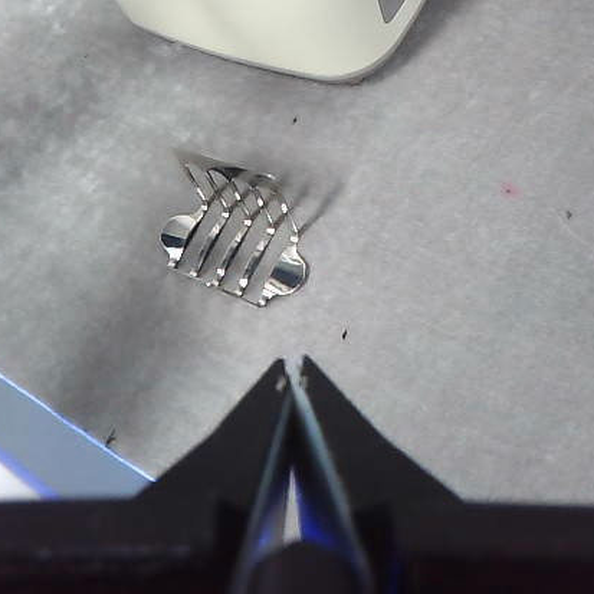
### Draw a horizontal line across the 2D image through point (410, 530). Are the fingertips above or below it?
The fingertips appear above point (410, 530) in the 2D image.

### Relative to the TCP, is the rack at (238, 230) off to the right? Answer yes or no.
no

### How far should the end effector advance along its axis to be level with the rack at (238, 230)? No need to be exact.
In the pointing direction, the distance still to close between the jaws and the rack at (238, 230) is 0.31 metres.

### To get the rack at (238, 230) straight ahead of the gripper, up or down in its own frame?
In the gripper frame, pointing straight at the rack at (238, 230) requires the gripper to move down.

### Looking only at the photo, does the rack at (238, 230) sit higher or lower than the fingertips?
The rack at (238, 230) is higher in the photo.

